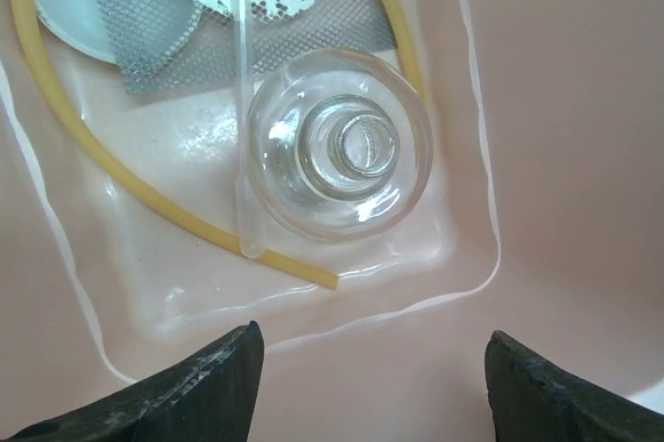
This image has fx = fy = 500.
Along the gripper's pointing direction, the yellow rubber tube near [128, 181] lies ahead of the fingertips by 0.09 meters.
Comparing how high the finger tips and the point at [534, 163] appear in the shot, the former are lower.
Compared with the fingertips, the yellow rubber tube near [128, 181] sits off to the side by 0.11 meters left.
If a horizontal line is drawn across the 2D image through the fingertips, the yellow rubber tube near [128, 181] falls above it.
